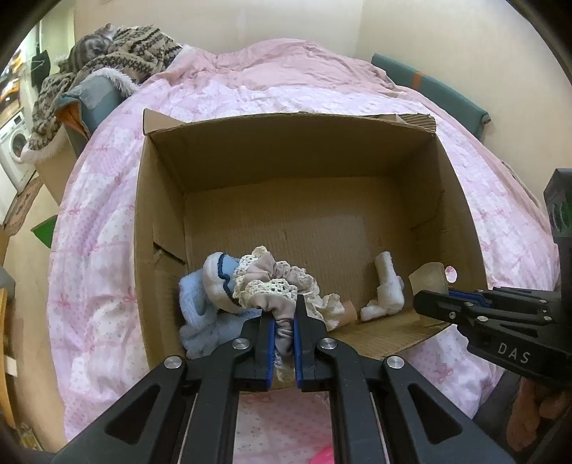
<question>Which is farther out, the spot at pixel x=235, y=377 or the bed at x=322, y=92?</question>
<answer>Comparing the spot at pixel x=235, y=377 with the bed at x=322, y=92, the object at greater depth is the bed at x=322, y=92.</answer>
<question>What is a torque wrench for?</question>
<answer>It tightens a nut or bolt to a set torque.</answer>
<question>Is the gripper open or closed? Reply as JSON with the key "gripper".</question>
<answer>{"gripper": "closed"}</answer>
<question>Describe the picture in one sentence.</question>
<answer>A black gripper reaches into an open brown fabric bin holding a few soft items, which sits on a pink and white patterned cover in a room.</answer>
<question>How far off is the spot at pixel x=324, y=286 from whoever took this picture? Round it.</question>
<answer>The spot at pixel x=324, y=286 is at a depth of 22 centimeters.</answer>
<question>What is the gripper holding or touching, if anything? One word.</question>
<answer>Fabric</answer>
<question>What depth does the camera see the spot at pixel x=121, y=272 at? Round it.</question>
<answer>Looking through the camera, the spot at pixel x=121, y=272 is about 21 centimeters away.</answer>
